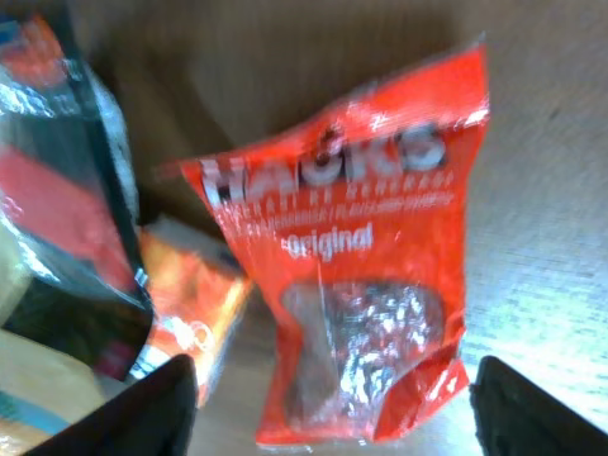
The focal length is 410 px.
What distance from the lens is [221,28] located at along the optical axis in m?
0.163

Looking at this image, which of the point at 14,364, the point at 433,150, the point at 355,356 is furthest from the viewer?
the point at 14,364

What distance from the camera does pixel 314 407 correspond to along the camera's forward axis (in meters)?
0.169

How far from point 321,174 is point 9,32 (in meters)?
0.131

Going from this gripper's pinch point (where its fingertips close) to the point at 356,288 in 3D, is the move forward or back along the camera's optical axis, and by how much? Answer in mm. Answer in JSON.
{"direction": "forward", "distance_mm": 53}

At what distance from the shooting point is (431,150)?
0.138m

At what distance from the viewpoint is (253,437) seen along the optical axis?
240 millimetres

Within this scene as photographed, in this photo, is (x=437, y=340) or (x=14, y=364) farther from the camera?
(x=14, y=364)

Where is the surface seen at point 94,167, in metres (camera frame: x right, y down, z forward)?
(-0.078, -0.023, 0.160)

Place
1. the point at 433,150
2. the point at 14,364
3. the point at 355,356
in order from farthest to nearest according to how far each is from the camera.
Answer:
the point at 14,364
the point at 355,356
the point at 433,150

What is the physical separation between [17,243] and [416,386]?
16.9 cm

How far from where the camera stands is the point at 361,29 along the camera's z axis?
0.502 feet

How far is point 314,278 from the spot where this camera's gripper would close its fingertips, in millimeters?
60

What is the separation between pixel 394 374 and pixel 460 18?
0.138 metres

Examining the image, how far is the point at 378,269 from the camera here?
142mm

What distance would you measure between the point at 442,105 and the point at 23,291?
18.6 cm

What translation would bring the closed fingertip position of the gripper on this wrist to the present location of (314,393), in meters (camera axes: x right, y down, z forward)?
(-0.002, 0.033, 0.074)

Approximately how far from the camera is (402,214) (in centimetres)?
13.8

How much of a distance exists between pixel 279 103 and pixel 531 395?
13.7 centimetres

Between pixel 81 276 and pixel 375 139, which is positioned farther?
pixel 81 276

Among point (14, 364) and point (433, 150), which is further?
point (14, 364)

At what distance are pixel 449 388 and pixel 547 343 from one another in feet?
0.185

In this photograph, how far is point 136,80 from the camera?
17.7cm

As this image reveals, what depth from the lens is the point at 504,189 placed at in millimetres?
163

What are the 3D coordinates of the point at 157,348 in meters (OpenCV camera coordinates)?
(-0.063, 0.053, 0.184)

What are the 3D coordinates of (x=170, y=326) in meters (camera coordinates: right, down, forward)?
(-0.057, 0.042, 0.180)

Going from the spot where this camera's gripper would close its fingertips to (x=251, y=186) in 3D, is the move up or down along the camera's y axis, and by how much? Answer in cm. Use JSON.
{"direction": "up", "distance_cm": 4.9}
